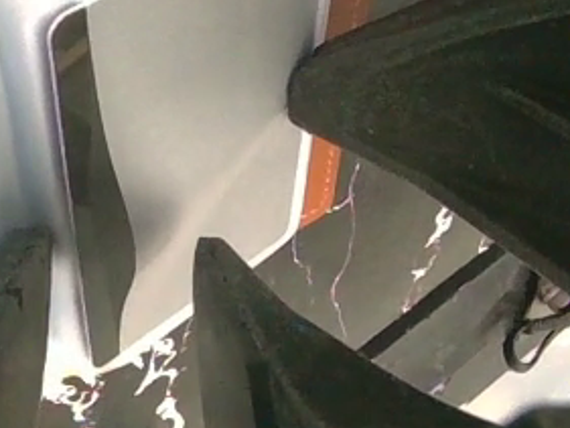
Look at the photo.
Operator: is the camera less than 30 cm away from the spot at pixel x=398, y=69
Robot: yes
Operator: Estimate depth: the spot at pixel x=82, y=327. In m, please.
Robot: Estimated at 0.158 m.
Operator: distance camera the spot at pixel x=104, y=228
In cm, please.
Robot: It's 14.4 cm away.
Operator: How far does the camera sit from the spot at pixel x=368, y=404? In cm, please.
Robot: It's roughly 8.2 cm from the lens.
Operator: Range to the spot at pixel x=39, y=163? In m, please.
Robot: 0.126 m or so.
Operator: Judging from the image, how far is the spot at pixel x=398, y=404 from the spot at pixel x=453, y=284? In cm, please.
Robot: I'd say 26.1 cm.
